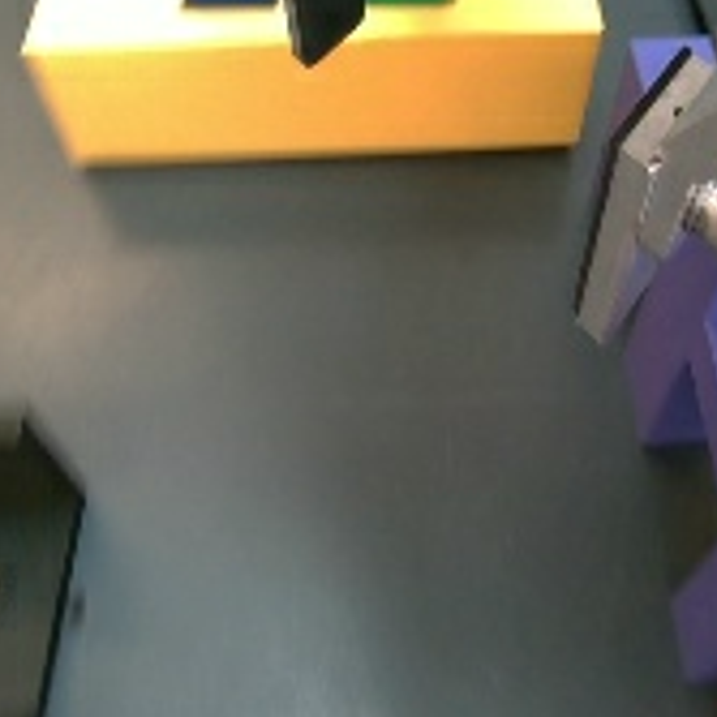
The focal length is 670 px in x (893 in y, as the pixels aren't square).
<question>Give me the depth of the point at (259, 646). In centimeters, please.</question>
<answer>22.8cm</answer>
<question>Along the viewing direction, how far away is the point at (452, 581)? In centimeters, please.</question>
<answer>23.2cm</answer>
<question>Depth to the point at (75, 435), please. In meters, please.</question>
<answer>0.261m</answer>
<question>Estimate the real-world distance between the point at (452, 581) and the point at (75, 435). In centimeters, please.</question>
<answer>14.5cm</answer>
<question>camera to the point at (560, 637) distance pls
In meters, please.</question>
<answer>0.223m</answer>
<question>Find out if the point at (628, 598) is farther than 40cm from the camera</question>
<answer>no</answer>
